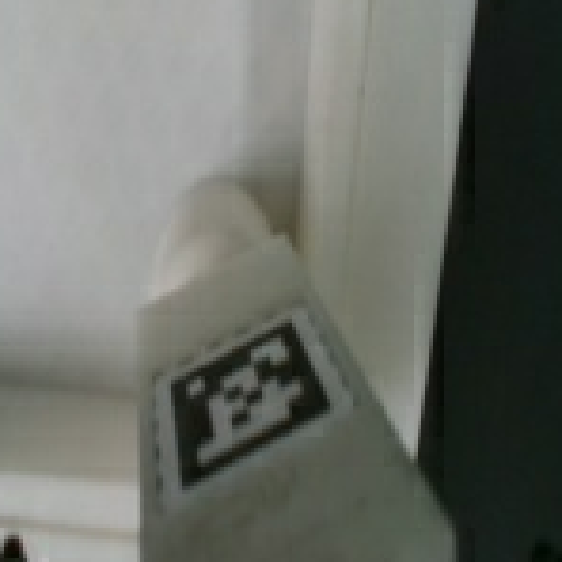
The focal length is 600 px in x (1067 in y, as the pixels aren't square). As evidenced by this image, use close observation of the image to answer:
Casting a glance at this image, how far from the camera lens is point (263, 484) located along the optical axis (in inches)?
2.92

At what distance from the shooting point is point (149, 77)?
14.2 centimetres

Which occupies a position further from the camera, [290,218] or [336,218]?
[290,218]

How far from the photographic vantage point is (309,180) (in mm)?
141

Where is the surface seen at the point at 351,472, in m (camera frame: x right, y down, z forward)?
(0.008, 0.013, 0.071)

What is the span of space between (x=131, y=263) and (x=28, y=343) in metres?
0.03

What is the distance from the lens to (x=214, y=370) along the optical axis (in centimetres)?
9.4

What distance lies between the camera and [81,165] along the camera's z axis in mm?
144

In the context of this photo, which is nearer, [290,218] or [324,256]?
[324,256]

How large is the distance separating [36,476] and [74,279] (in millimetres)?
30

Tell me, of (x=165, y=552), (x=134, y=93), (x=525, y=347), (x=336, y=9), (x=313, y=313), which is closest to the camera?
(x=165, y=552)

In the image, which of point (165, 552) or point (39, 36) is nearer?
point (165, 552)

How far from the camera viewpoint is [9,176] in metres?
0.14

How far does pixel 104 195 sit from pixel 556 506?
136 millimetres

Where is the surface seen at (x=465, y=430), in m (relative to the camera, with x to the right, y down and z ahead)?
(0.051, 0.024, 0.172)

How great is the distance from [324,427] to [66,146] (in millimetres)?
91

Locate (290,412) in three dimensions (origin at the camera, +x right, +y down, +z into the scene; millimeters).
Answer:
(1, 10, 82)

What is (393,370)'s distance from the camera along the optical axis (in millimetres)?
135

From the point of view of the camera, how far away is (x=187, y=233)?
5.44 inches

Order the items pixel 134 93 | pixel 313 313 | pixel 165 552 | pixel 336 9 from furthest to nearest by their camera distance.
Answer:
pixel 134 93
pixel 336 9
pixel 313 313
pixel 165 552

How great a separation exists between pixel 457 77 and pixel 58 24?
0.292 ft

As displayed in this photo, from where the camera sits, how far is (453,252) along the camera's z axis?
0.16 meters
